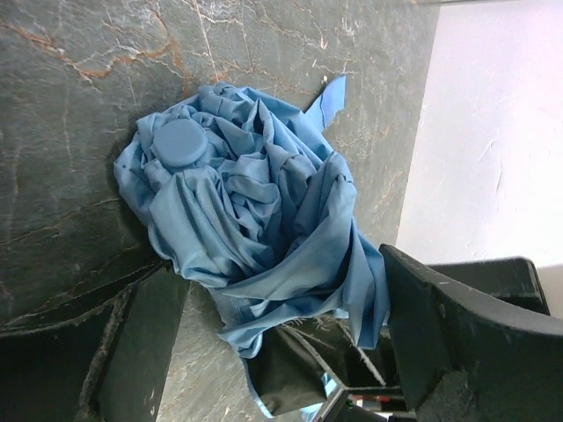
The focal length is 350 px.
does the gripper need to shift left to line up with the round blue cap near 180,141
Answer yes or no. yes
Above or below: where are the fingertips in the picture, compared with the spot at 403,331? above
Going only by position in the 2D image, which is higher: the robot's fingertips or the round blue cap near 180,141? the round blue cap near 180,141
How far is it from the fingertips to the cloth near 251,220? roughly 5 cm
